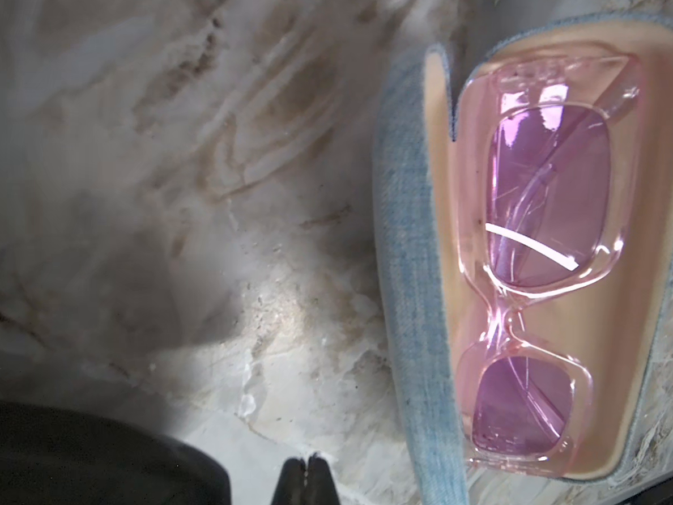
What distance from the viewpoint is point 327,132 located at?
4.53 inches

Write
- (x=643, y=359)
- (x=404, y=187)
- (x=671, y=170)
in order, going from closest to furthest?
1. (x=404, y=187)
2. (x=671, y=170)
3. (x=643, y=359)

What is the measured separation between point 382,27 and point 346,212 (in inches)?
2.03

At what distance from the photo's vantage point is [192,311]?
0.112 meters

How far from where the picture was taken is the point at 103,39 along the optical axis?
0.278 feet

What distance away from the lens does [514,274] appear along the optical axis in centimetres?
12.7

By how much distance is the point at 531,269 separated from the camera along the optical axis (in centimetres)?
12.6

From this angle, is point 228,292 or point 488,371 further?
point 488,371

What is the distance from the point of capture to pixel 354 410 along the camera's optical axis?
15.3 centimetres

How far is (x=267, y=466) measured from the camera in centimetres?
14.2

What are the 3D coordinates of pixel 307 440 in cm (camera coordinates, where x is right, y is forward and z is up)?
(-1.2, 14.7, -6.9)

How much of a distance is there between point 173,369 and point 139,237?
41 mm

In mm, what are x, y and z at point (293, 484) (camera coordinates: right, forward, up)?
(-10, 82, -48)

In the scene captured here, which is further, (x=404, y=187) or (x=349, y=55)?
(x=349, y=55)

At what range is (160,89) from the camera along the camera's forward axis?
0.092 metres

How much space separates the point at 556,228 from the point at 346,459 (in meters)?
0.114

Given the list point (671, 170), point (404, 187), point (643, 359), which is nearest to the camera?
point (404, 187)

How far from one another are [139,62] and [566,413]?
170 mm

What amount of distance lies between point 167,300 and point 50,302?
0.029m

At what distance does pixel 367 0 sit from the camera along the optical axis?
109 mm

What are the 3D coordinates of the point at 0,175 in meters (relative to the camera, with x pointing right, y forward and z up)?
(-0.078, 0.083, 0.017)

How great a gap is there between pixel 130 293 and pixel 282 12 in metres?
0.082

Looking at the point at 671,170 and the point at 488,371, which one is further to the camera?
the point at 488,371
